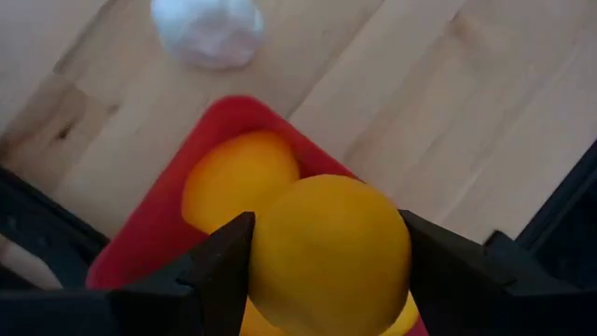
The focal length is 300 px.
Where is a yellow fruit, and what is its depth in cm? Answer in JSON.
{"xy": [330, 247], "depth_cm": 8.0}
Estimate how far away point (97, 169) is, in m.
0.202
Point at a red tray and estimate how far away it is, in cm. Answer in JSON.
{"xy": [156, 237], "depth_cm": 17.3}
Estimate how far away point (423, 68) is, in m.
0.217
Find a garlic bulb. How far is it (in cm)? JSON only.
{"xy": [210, 29], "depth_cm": 15.9}
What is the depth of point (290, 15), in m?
0.202
